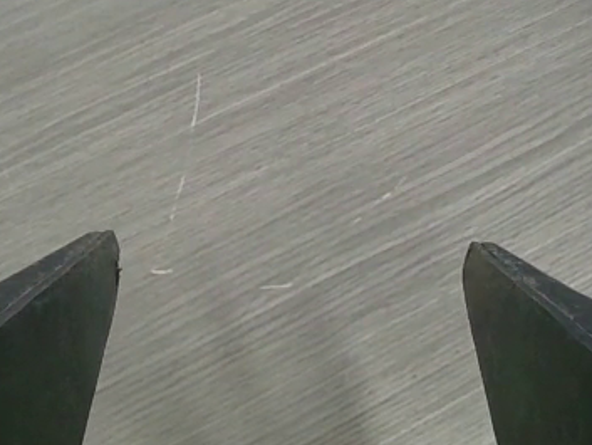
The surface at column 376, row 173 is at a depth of 28.1 centimeters.
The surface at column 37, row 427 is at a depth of 11.1 centimeters.
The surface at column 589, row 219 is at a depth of 26.9 centimeters.
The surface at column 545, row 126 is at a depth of 28.6 centimeters.
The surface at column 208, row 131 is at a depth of 29.2 centimeters.
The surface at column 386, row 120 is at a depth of 29.0 centimeters.
